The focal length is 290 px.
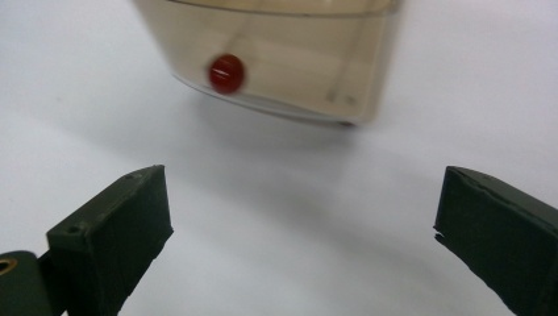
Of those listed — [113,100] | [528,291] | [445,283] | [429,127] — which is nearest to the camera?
[528,291]

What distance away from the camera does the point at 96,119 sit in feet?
0.67

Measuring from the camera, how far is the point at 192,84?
201mm

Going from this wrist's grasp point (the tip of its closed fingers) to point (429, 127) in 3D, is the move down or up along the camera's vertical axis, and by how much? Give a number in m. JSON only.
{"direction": "up", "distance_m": 0.024}

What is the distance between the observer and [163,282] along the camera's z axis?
0.14 metres

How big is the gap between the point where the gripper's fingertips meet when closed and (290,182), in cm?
4.7

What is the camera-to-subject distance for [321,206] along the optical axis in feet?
0.49

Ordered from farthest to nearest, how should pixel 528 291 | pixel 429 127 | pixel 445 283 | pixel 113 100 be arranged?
pixel 113 100, pixel 429 127, pixel 445 283, pixel 528 291

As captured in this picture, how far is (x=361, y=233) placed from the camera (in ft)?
0.46

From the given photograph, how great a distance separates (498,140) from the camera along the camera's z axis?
153 millimetres

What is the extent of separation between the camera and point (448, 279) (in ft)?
0.41

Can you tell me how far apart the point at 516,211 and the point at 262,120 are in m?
0.14

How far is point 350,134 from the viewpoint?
0.551 ft

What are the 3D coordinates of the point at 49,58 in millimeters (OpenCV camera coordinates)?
(-199, -86, 246)

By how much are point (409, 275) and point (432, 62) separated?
0.444 ft

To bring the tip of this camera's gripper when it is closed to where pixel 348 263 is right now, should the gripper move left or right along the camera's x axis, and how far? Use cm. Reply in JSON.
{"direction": "right", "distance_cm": 2.4}

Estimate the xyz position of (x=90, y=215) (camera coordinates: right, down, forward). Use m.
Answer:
(-0.041, 0.013, 0.063)

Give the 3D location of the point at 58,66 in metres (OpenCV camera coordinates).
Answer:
(-0.185, -0.077, 0.239)

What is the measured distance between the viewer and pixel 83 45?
250 millimetres

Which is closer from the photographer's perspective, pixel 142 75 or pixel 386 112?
pixel 386 112

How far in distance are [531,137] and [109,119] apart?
0.26 m

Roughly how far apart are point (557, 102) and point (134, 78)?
0.899 feet

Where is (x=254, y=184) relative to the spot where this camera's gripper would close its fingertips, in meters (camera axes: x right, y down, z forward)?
(-0.022, 0.009, 0.048)

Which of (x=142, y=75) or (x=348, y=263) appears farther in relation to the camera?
(x=142, y=75)

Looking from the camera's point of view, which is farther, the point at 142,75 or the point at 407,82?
the point at 142,75

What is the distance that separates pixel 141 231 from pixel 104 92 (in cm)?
18.3

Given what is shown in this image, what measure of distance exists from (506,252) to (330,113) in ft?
0.38
